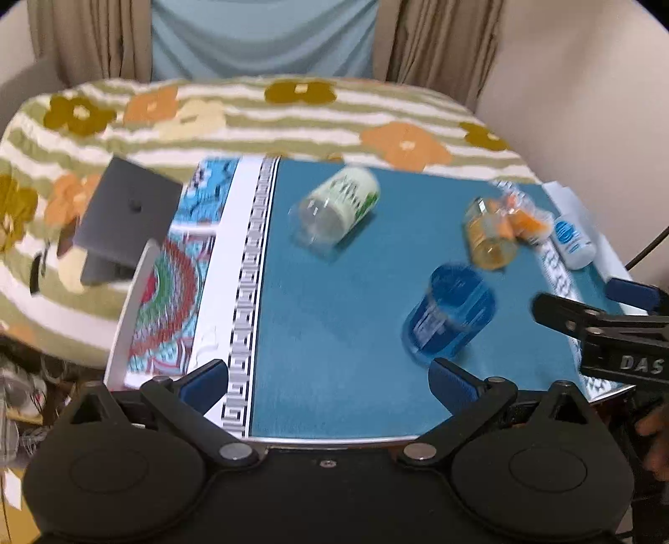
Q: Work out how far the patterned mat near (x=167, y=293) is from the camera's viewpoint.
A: 30.4 cm.
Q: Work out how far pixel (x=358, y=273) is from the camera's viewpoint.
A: 35.0 cm.
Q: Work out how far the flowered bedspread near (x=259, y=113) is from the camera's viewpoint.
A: 88.1 cm.
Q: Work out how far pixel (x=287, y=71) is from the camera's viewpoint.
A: 129.0 cm.
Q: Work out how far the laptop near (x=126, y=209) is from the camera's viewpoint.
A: 54.0 cm.
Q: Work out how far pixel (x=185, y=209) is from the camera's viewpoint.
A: 38.0 cm.
